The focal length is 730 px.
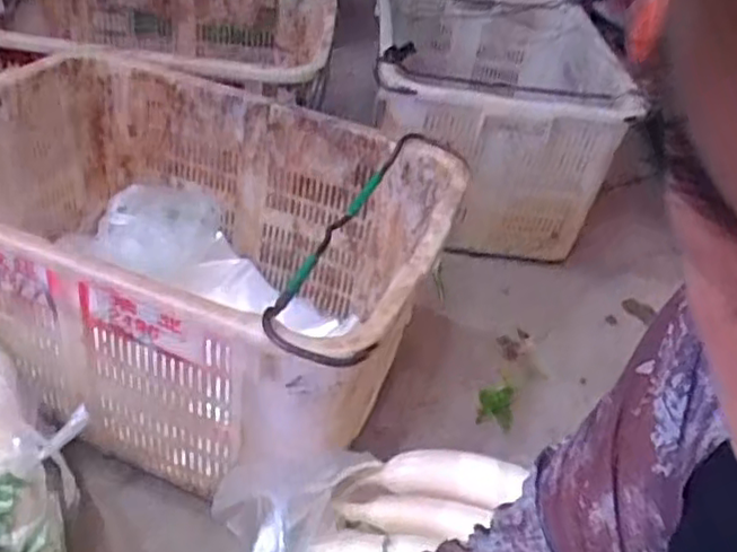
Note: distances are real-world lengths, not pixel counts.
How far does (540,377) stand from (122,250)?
0.680 m

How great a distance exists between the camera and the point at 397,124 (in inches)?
47.57

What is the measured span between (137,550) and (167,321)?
0.968 feet

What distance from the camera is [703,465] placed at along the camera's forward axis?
267 millimetres

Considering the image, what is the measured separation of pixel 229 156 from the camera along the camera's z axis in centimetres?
111.0

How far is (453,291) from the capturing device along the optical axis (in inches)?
52.26

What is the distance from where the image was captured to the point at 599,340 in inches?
49.61

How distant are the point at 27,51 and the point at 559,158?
85.7cm

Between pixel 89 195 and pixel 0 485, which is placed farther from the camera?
pixel 89 195

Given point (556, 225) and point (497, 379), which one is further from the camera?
point (556, 225)

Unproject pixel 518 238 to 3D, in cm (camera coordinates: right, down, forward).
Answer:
(27.5, -7.0, 135.4)

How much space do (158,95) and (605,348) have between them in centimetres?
82.7

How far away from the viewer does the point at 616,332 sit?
1274mm

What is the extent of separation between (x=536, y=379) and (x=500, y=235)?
0.940ft

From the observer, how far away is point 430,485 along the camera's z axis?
85.9 cm

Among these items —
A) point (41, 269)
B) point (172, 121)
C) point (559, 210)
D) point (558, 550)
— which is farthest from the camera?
point (559, 210)

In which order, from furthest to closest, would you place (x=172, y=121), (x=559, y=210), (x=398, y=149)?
(x=559, y=210)
(x=172, y=121)
(x=398, y=149)

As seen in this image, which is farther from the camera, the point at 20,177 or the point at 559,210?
the point at 559,210

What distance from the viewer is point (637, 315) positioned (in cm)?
132.0

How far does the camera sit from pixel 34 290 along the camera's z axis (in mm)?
772

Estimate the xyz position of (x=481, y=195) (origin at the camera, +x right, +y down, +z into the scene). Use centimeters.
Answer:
(19.6, -14.1, 127.6)

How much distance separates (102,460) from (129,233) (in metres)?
0.324

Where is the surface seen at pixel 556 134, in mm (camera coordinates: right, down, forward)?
(310, -234, 1207)
